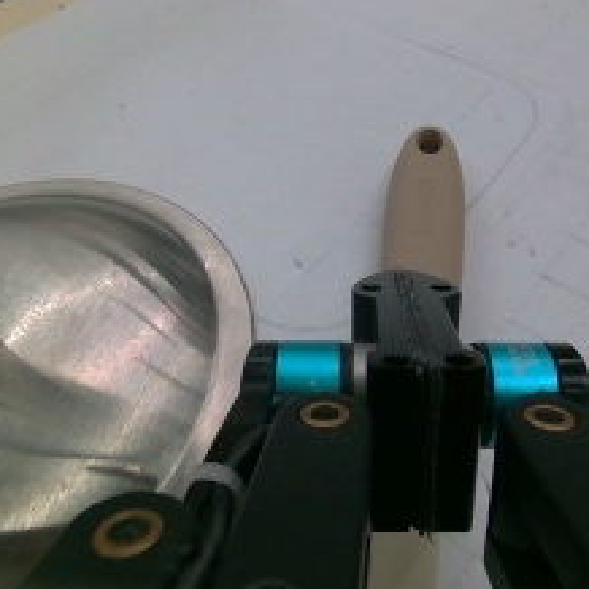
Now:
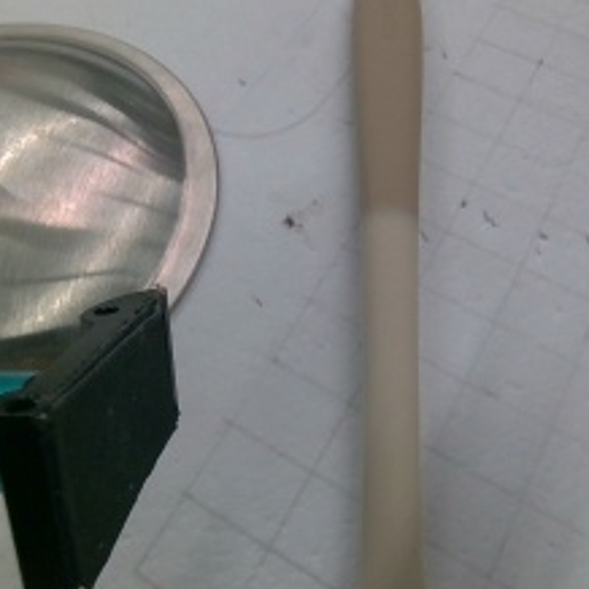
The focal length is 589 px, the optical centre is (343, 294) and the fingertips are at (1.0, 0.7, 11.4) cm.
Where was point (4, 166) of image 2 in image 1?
[29, 330]
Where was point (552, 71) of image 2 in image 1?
out of view
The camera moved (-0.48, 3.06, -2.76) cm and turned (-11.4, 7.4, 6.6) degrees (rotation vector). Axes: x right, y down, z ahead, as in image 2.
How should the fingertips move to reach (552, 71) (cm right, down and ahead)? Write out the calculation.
Same point in image 1: out of view, so can't triangulate
Depth ≈ 20.3 cm
Right of the camera = (x − centre x) × depth ÷ focal length = (552 − 343) × 20.3 ÷ 589 = 7.2 cm
Down from the camera = (y − centre y) × depth ÷ focal length = (71 − 294) × 20.3 ÷ 589 = -7.7 cm
From the fingertips = (right, down, depth) − fingertips = (7.2, -7.7, 20.3) − (1.0, 0.7, 11.4) = (6.2, -8.4, 8.9) cm
Between the fingers? no
